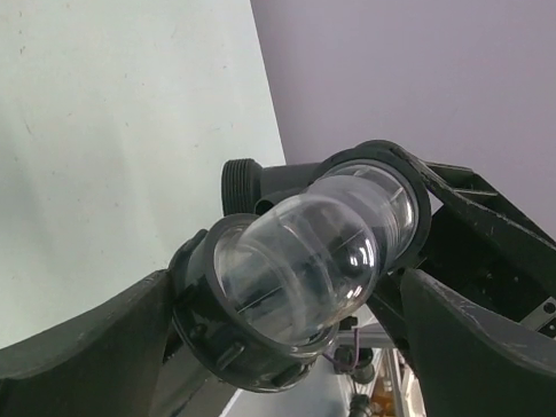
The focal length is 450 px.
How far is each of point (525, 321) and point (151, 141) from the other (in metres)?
0.40

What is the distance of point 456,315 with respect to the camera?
103mm

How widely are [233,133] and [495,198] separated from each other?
46.3cm

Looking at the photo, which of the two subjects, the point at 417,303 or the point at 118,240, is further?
the point at 118,240

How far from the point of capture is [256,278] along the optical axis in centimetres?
15.0

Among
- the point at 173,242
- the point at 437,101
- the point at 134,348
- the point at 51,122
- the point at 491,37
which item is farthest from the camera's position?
the point at 437,101

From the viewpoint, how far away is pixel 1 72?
350 mm

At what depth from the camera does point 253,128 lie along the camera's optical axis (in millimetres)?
727

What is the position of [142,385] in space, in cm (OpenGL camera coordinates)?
(-3.6, -4.7, -12.1)

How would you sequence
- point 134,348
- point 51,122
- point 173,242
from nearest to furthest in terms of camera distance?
point 134,348 < point 51,122 < point 173,242

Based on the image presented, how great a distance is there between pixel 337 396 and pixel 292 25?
0.74 meters

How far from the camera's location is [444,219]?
0.27 meters

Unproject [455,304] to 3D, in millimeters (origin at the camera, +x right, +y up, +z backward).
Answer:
(45, -24, -112)

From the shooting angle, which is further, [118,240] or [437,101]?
[437,101]

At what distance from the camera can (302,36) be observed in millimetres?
805

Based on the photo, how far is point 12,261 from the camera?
1.114ft

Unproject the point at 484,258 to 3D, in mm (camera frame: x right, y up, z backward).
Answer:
(119, -29, -256)

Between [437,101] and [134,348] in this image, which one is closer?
[134,348]

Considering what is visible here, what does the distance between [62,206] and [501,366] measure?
0.38 m

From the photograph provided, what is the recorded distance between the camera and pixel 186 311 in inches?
5.83

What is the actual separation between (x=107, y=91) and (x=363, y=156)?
311 millimetres

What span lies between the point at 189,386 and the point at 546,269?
40.4cm

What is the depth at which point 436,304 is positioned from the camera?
11.5 cm
